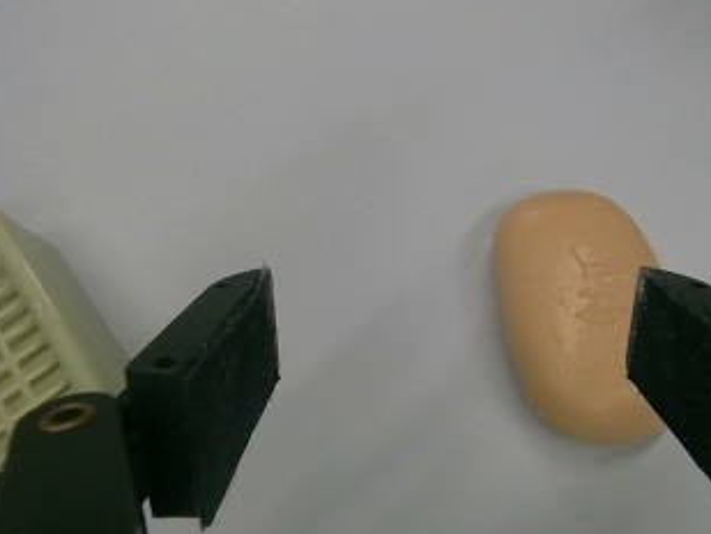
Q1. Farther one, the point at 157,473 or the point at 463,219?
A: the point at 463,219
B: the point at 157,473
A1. A

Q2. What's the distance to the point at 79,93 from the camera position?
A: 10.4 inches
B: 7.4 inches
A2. A

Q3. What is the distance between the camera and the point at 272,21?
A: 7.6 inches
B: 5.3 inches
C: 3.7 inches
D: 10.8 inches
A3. D

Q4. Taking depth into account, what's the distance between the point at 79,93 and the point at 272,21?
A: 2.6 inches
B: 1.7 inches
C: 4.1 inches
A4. C

